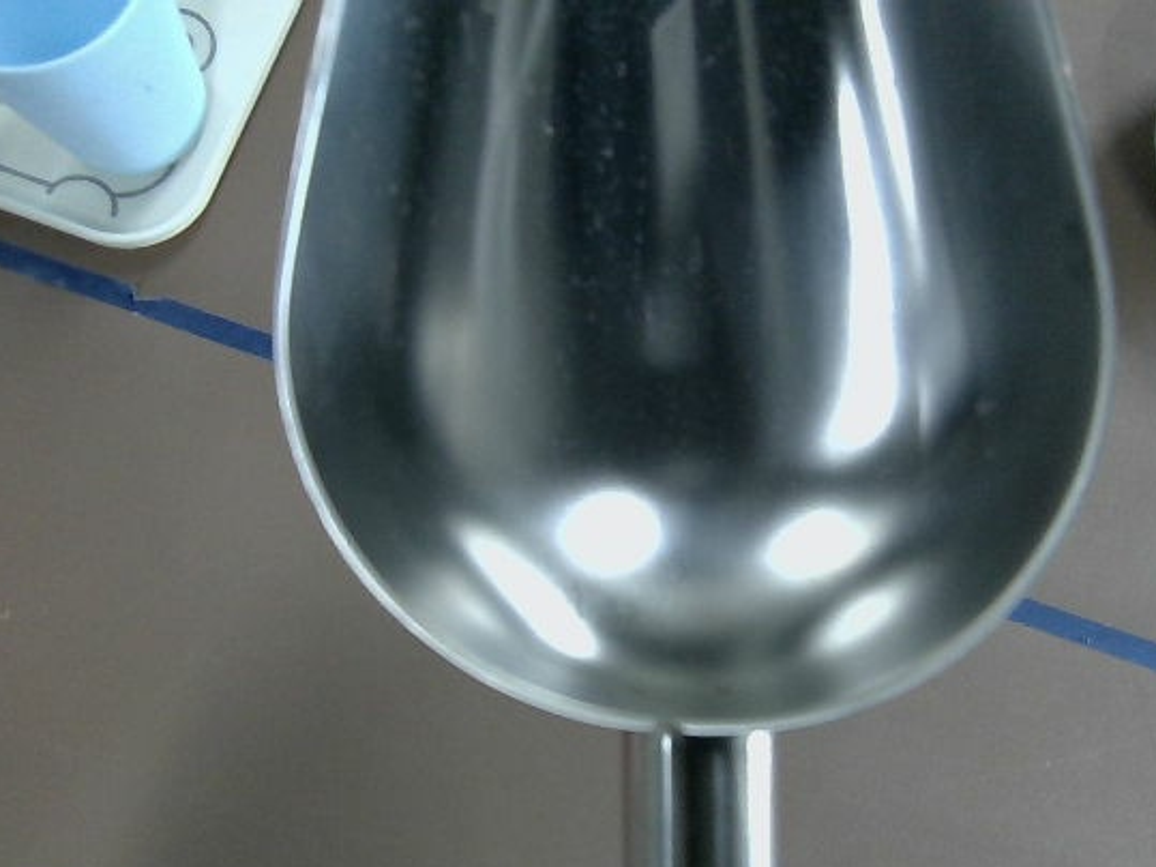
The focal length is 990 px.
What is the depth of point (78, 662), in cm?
35.0
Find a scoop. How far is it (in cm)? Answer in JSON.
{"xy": [693, 312], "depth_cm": 17.5}
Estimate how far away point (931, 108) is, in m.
0.177
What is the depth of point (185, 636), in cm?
35.3
